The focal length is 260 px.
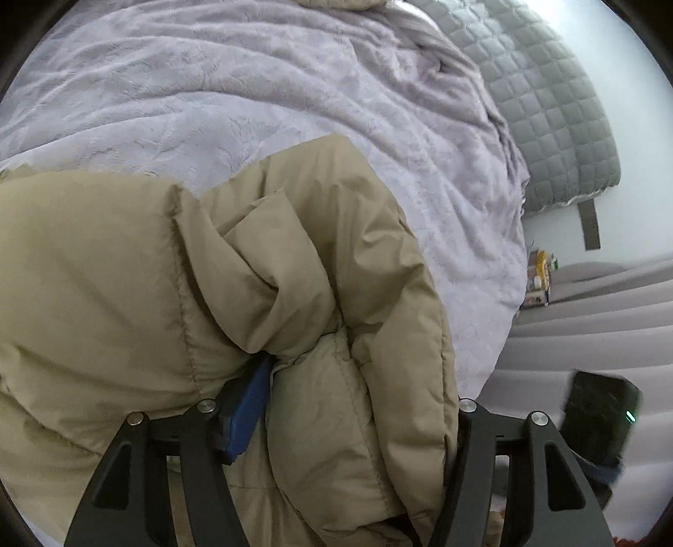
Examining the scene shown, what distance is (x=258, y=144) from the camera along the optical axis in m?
0.183

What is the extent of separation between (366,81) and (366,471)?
46.4 cm

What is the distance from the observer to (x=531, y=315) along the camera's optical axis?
35.45 inches

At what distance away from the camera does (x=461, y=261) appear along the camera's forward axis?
0.375 m

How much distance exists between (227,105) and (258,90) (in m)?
0.052

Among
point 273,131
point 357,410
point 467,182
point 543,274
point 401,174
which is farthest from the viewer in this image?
point 543,274

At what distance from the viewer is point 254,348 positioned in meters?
0.112

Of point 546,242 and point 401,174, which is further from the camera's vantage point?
point 546,242

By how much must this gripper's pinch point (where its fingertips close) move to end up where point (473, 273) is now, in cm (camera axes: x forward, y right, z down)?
(25.6, 22.0, -5.9)

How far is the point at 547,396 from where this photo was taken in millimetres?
511

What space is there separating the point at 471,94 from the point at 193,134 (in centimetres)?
53.2

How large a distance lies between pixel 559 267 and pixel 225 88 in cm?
145.3

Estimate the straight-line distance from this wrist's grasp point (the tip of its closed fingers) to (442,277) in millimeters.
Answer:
262

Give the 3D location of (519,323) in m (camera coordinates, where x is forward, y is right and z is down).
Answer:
(0.904, 0.762, 0.150)

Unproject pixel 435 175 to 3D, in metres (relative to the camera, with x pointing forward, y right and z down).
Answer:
(0.365, 0.152, -0.178)

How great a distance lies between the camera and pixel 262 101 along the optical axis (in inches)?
8.12

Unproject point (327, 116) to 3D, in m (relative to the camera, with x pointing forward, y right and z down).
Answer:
(0.257, -0.014, -0.201)

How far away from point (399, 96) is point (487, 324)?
426mm

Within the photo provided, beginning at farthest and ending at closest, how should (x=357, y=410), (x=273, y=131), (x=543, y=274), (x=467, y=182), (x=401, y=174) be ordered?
(x=543, y=274)
(x=467, y=182)
(x=401, y=174)
(x=273, y=131)
(x=357, y=410)

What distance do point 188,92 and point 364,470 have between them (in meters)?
0.312

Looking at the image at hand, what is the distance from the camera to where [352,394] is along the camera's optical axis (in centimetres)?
11.0

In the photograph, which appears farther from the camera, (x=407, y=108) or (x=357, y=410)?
(x=407, y=108)

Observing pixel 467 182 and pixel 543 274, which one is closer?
pixel 467 182

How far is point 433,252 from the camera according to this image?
336mm

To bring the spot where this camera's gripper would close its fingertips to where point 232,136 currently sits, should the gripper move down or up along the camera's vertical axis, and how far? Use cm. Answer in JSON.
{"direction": "up", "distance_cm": 15.2}

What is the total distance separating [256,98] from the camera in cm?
20.1

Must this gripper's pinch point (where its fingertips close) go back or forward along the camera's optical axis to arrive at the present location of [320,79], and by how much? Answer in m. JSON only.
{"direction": "forward", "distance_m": 0.129}
